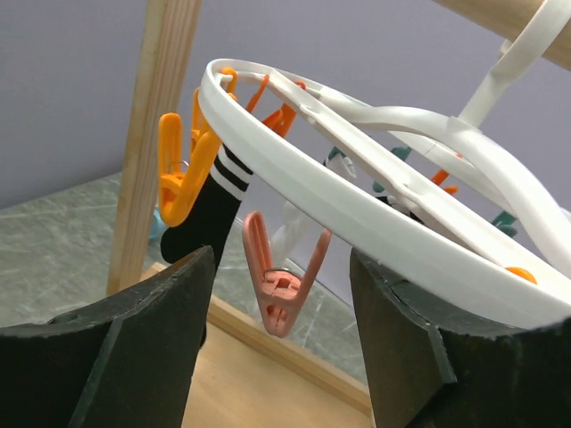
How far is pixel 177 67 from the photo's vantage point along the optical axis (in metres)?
0.299

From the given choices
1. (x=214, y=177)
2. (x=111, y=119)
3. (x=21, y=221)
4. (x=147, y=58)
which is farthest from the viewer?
(x=111, y=119)

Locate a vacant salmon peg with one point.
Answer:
[279, 298]

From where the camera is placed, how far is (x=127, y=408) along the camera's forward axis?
0.076 m

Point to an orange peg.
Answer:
(179, 169)

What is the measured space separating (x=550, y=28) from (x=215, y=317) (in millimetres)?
561

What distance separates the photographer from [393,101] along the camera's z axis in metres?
0.564

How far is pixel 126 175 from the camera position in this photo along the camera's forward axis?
13.18 inches

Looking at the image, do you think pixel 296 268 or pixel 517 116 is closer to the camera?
pixel 517 116

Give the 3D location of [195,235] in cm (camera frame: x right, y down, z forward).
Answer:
(-9.9, 2.4, 35.8)

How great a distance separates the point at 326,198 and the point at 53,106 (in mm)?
702

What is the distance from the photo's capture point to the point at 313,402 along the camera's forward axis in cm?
56.6

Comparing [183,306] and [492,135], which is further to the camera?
[492,135]

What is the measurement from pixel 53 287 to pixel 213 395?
0.301 metres

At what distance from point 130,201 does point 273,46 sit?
0.424 meters

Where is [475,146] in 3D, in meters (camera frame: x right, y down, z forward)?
(0.113, -0.040, 0.214)

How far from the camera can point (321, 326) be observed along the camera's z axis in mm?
697

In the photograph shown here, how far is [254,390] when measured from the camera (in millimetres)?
544

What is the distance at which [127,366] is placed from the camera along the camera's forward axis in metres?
0.073

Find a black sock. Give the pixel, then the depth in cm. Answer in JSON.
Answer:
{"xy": [212, 209], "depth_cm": 33.5}
